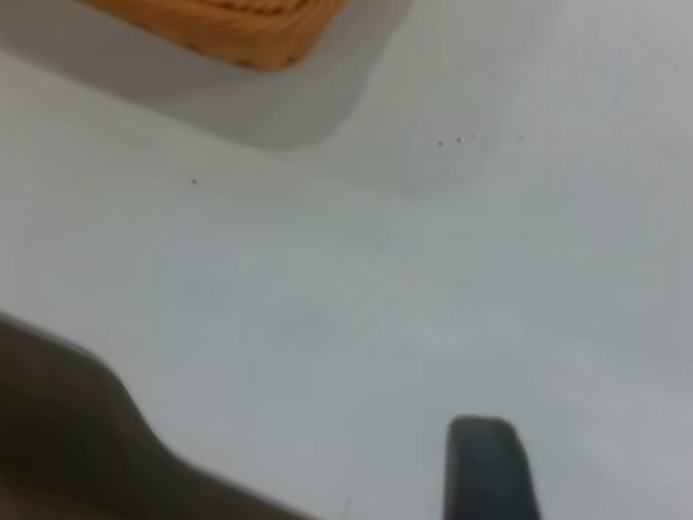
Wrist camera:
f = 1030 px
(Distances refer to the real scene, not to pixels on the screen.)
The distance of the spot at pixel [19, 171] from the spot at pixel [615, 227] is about 25.3cm.
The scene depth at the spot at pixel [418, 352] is 42.0cm.
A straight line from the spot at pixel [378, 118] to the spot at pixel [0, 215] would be 16.6cm long.
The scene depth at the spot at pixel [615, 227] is 44.4cm.
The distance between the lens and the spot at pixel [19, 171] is 43.5cm.
